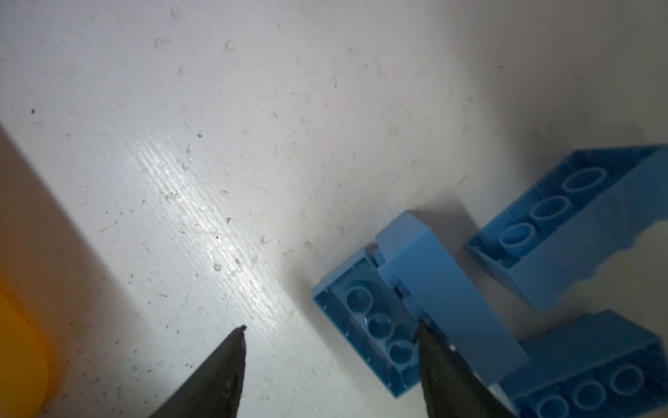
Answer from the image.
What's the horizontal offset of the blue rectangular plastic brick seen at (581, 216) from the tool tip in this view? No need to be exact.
right by 87 millimetres
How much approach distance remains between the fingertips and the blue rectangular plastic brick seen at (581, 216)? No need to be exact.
8 millimetres
